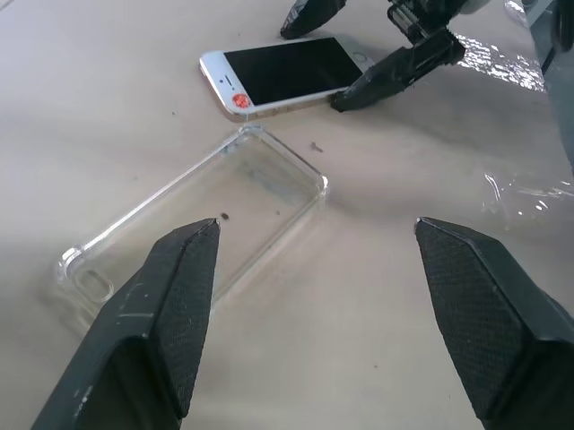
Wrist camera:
**which is nearer, the point at (394, 111) or the point at (508, 228)**
The point at (508, 228)

**which is nearer, the point at (159, 64) or the point at (199, 203)**
The point at (199, 203)

**which is nearer, the point at (180, 388) or the point at (480, 146)**
The point at (180, 388)

**Distance of the point at (158, 294) from the lens? Report lengths in centimetres.**
6.3 centimeters

**distance the point at (180, 388) and the point at (199, 203)
Report lengths in centimetres.**
11.0 centimeters

**how far is the point at (158, 294) from the point at (508, 228) in real life
Report lengths in centimetres.**
20.1 centimeters

**I want to know how far the point at (480, 146) is from the point at (159, 64). Report lengths in centimetres.**
20.8 centimeters

